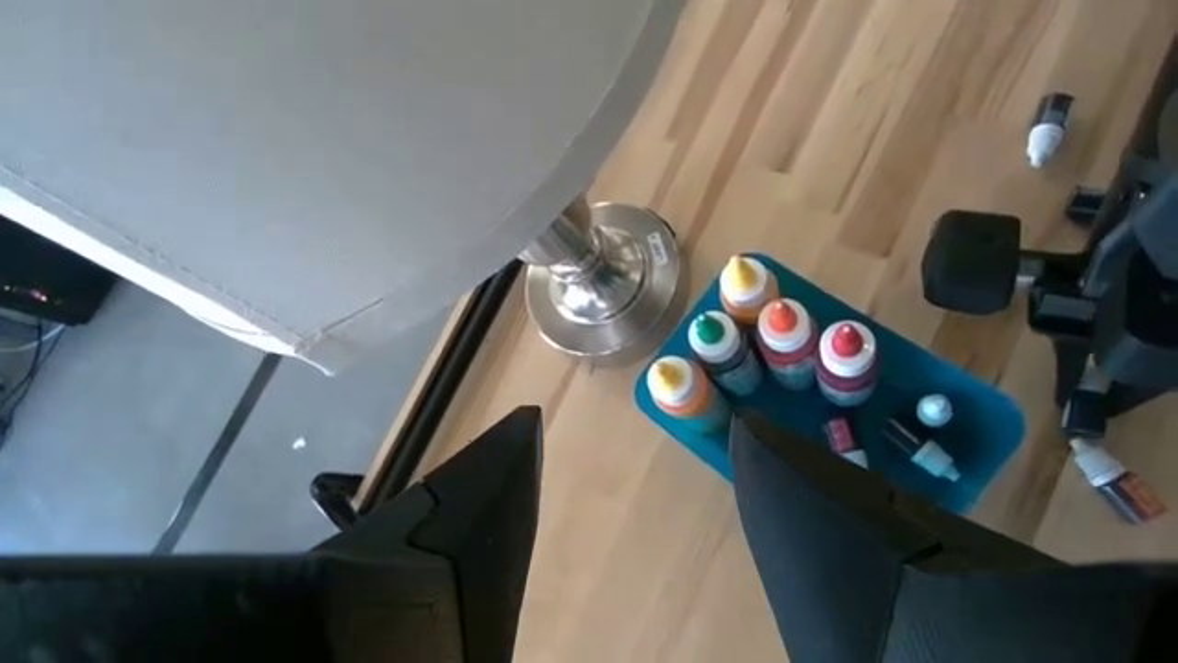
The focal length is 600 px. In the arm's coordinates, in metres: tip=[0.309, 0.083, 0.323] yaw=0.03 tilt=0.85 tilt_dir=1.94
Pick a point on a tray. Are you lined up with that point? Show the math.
Tray: pixel (976, 433)
Spot straight below the gripper: (787, 561)
Error right in the image ~ 0.114 m
Error up in the image ~ 0.059 m
Image right, in the arm's axes = (cos(yaw), sin(yaw)) = (cos(0.03), sin(0.03)) = (1.000, 0.030)
Image up, in the arm's axes = (-sin(yaw), cos(yaw)) = (-0.030, 1.000)
Move = error right * image right + error up * image up = 0.114 * (1.000, 0.030) + 0.059 * (-0.030, 1.000) = (0.112, 0.062) m
Goal = tip + move = (0.309, 0.083) + (0.112, 0.062) = (0.421, 0.145) m
Length of the move = sqrt(0.112**2 + 0.062**2) = 0.128 m
Lined up (within 0.02 m)? 0.128 >= 0.02, so no
